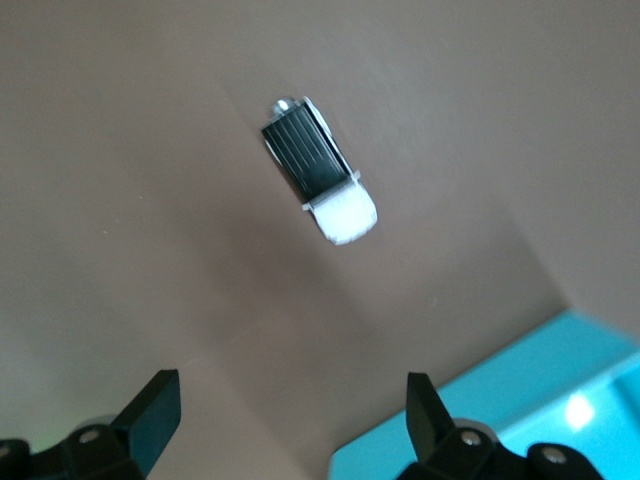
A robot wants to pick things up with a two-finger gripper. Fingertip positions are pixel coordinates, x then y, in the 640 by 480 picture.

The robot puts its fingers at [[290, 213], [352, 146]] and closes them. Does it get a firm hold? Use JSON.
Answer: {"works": true}

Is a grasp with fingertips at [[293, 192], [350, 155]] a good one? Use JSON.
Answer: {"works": true}

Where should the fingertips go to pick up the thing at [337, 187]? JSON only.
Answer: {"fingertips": [[289, 195], [355, 155]]}

